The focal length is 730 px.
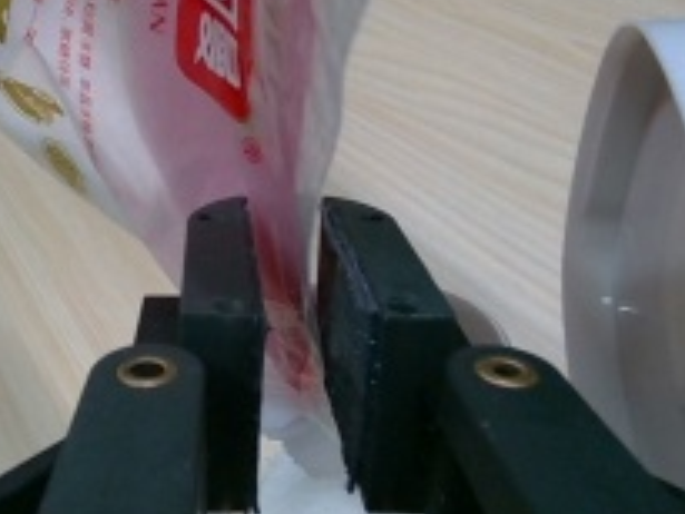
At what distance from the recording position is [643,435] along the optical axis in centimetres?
14.3

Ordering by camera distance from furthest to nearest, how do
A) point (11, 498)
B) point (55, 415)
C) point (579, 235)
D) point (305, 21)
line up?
point (55, 415)
point (579, 235)
point (305, 21)
point (11, 498)

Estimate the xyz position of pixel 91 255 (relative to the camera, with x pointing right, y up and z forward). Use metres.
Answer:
(-0.122, 0.001, 0.340)

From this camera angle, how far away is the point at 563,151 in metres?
0.34

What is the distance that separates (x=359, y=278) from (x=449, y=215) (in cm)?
24.3

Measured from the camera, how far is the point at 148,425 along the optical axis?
6.1 centimetres

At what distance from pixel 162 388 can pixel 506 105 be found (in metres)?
0.33

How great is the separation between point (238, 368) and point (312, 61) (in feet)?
0.13

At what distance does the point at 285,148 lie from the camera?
0.10 metres

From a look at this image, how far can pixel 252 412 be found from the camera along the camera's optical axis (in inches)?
3.02

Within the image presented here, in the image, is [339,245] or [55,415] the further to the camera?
[55,415]

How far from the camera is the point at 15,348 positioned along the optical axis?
30.9 cm

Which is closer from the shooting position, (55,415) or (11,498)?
(11,498)

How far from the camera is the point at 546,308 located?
289 millimetres

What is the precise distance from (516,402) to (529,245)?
247mm

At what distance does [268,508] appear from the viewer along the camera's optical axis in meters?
0.25

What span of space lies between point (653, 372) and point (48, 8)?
5.00 inches

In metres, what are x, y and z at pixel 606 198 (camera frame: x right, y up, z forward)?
(0.049, 0.011, 0.146)

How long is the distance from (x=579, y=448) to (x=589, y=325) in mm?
93

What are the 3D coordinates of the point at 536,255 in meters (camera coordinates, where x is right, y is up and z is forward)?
(0.075, 0.001, 0.306)

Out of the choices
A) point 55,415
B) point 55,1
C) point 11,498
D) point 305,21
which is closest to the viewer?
point 11,498

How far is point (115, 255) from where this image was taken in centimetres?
33.8

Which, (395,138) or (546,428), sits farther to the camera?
(395,138)
